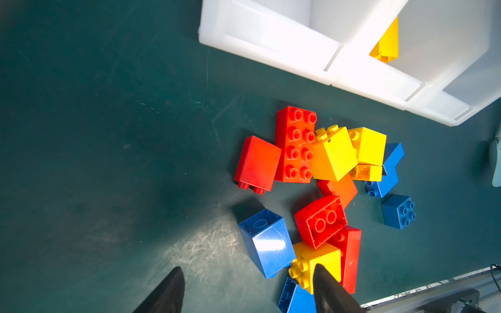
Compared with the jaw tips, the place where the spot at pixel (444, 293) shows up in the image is lower.
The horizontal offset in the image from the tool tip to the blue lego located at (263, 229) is 14mm right.
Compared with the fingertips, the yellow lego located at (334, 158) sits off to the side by 84mm right.
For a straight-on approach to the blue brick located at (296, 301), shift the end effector 51mm right and 102mm down.
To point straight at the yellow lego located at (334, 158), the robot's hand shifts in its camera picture up.
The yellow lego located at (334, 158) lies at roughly 164mm from the camera.
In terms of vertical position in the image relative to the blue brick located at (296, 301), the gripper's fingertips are further up.
